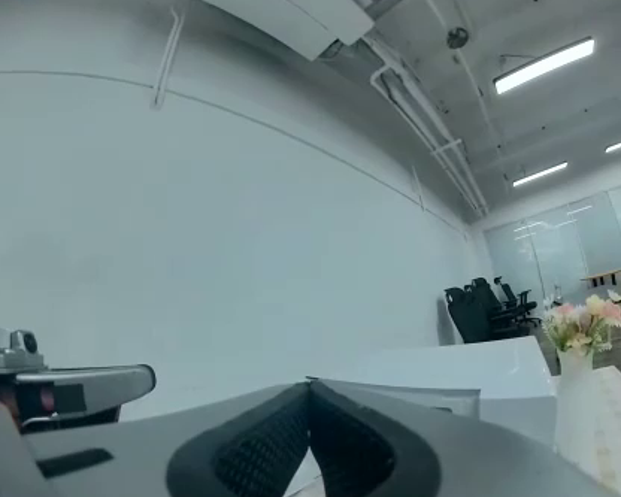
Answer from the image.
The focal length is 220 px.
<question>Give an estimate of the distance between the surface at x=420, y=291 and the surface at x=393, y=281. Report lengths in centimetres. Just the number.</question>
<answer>45.6</answer>
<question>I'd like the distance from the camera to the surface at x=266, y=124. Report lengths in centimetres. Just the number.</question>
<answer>111.3</answer>
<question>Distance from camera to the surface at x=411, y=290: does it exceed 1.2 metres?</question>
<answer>Yes.</answer>
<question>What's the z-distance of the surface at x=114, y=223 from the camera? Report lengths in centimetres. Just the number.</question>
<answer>53.8</answer>
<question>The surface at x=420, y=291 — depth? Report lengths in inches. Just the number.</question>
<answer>68.4</answer>
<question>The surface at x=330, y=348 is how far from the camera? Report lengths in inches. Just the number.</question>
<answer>36.6</answer>
